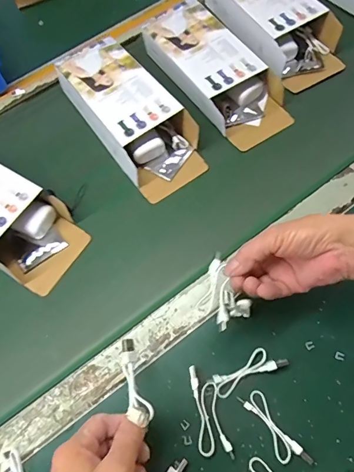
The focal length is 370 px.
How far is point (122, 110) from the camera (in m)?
0.49
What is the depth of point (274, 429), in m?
0.35
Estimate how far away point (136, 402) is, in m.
0.33
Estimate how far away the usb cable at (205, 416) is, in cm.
36.0
